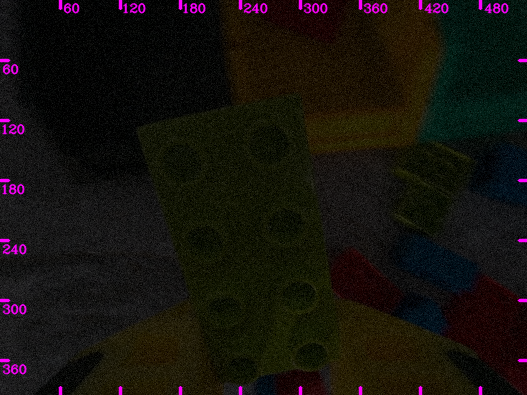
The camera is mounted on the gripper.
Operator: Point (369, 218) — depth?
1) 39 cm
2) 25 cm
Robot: 2
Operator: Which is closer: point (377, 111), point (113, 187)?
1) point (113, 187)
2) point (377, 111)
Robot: 2
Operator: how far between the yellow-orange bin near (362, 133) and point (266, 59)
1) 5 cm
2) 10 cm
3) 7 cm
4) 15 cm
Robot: 2
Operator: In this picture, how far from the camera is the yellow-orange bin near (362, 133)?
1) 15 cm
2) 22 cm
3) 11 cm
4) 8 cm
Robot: 2
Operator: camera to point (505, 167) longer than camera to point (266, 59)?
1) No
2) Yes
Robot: 1
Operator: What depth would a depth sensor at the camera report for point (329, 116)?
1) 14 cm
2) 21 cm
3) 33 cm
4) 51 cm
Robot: 2
